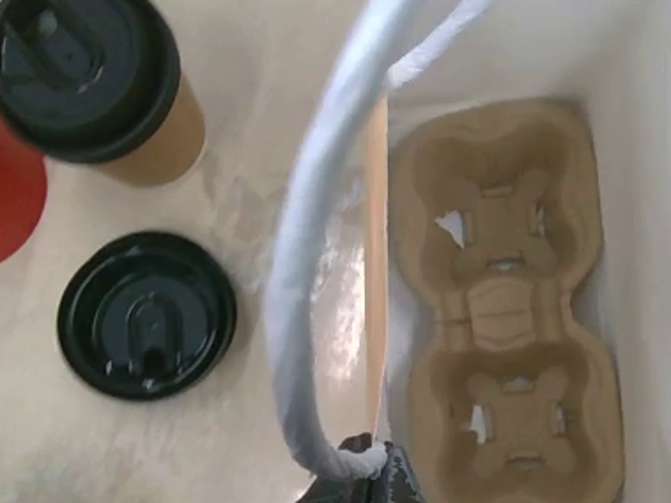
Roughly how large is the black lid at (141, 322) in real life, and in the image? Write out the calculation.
True size ≈ 9.1 cm
Edges: (84, 380), (209, 255)
Size in the image = √((209 - 84)² + (380 - 255)²) = 177 px
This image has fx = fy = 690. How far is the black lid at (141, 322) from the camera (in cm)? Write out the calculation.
Distance from the camera = focal length × true size / size in the image = 690 × 9.1 / 177 = 35.5 cm
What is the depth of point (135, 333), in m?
0.372
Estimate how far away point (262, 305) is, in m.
0.399
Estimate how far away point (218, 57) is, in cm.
41.2
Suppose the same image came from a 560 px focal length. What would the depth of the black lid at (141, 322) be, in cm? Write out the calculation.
Distance from the camera = focal length × true size / size in the image = 560 × 9.1 / 177 = 28.8 cm
